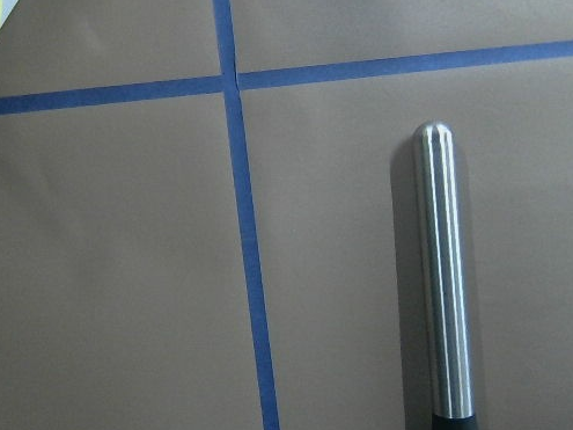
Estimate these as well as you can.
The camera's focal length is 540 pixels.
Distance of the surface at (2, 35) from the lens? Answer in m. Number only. 0.309
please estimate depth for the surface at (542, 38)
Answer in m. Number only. 0.329
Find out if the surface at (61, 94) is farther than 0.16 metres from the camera Yes
